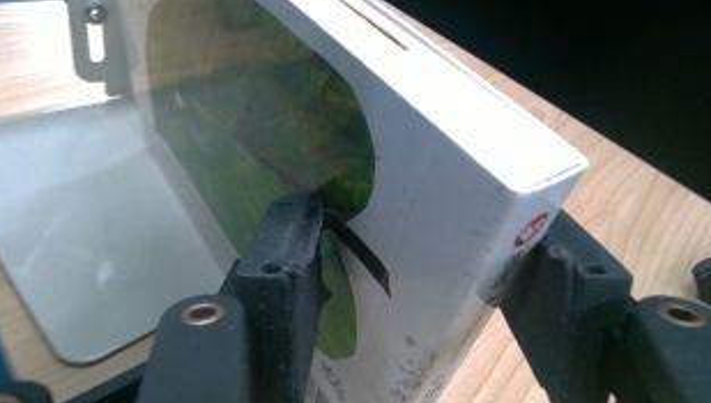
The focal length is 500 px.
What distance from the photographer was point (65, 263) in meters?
0.18

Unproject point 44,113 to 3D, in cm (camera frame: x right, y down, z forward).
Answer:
(-14.8, -4.2, 23.7)

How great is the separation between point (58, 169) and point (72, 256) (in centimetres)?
5.1

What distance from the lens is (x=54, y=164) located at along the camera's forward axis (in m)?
0.22

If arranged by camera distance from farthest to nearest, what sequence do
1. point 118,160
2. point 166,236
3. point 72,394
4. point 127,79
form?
1. point 127,79
2. point 118,160
3. point 166,236
4. point 72,394

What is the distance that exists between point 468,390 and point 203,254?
116 millimetres

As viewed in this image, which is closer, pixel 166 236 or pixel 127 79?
pixel 166 236

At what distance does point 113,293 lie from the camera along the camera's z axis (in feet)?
0.58

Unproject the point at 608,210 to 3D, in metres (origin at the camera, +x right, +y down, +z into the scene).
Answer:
(0.157, 0.006, 0.307)

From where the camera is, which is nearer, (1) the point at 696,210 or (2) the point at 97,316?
(2) the point at 97,316

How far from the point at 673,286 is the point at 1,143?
339 mm

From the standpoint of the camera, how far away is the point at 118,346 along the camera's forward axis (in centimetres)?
16.5

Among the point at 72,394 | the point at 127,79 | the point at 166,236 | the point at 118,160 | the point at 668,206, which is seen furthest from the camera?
the point at 668,206

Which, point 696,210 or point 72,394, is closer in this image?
point 72,394

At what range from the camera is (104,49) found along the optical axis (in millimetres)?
239

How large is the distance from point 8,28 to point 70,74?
59mm

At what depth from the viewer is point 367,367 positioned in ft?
0.34

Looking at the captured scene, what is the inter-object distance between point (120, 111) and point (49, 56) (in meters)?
0.07

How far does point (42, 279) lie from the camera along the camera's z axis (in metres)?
0.17

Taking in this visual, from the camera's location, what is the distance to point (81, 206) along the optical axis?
0.665 ft

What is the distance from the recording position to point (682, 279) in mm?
275

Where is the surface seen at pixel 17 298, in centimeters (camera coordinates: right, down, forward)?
(-11.5, 3.3, 17.0)

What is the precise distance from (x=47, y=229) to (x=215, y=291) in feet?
0.23
